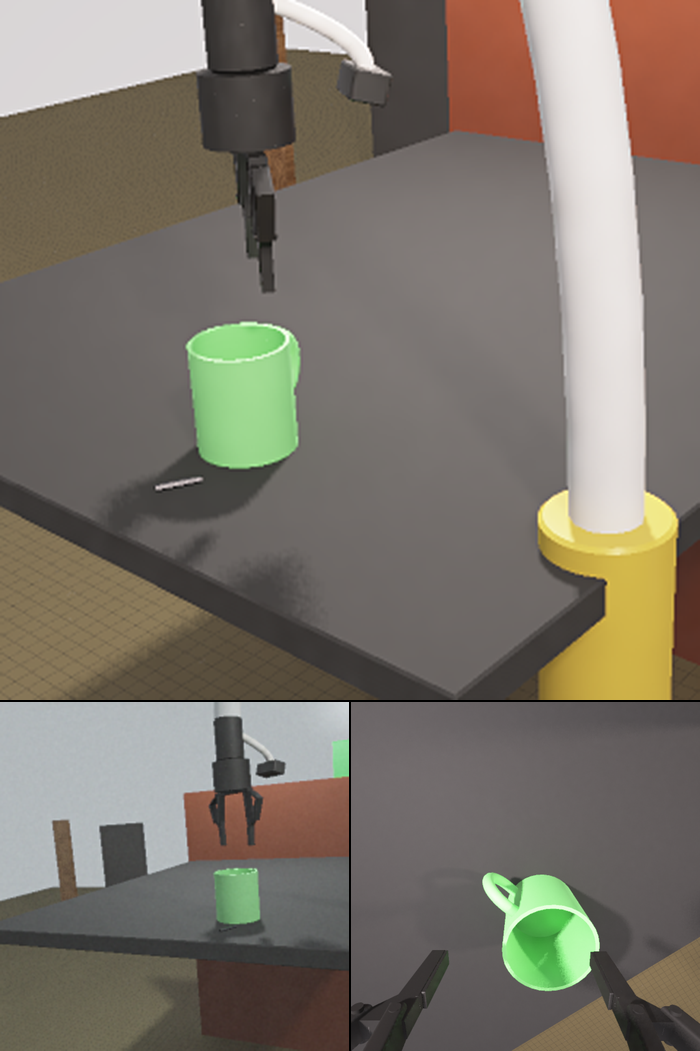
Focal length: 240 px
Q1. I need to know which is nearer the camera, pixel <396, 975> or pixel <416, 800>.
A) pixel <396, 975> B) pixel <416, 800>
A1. B

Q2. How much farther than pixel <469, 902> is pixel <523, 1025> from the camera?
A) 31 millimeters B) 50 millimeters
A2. B

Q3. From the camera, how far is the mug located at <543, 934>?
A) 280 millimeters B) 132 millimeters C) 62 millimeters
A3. A

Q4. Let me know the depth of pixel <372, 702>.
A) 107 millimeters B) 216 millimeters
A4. B

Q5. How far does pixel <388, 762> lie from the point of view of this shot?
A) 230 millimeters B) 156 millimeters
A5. A

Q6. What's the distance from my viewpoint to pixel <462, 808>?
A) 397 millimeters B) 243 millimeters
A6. B

